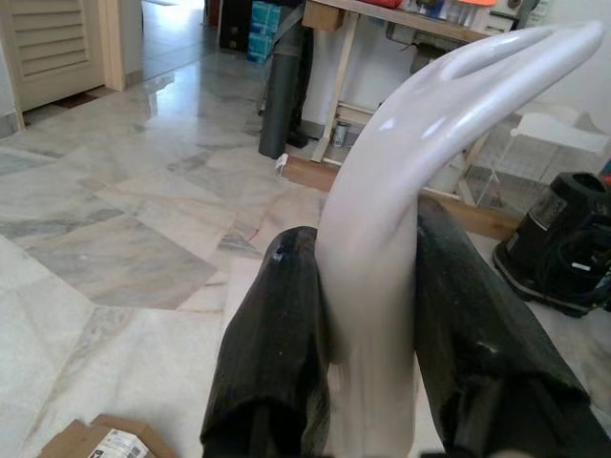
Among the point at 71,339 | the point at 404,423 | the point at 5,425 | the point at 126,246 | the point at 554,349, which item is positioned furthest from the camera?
the point at 126,246

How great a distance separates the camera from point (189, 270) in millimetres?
1011

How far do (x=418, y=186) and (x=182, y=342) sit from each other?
0.875 meters

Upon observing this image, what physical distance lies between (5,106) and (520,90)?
1709mm

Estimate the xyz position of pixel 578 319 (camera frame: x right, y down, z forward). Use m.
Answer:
(0.843, 0.297, 1.174)

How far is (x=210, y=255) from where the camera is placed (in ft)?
3.527

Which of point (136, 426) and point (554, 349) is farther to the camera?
point (136, 426)

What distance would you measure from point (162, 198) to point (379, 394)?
1260 millimetres

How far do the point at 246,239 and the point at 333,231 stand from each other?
3.649 ft

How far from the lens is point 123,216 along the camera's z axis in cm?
113.2

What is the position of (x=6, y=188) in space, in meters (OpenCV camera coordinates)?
(-0.887, -0.103, 1.122)

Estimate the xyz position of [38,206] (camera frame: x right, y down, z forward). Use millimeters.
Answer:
(-767, -48, 1088)

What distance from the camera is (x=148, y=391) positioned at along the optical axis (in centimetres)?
73.9

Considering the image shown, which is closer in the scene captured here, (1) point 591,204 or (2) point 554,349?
(2) point 554,349

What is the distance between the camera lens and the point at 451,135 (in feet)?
0.198

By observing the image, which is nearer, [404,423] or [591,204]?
[404,423]

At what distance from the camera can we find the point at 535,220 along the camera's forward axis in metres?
1.205

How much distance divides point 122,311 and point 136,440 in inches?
13.19

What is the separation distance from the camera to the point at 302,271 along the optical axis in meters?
0.073

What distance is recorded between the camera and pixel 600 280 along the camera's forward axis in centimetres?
110.8

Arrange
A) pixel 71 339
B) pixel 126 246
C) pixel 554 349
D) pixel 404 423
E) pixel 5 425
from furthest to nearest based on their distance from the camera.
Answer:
1. pixel 126 246
2. pixel 71 339
3. pixel 5 425
4. pixel 404 423
5. pixel 554 349

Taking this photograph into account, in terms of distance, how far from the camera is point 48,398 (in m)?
0.695
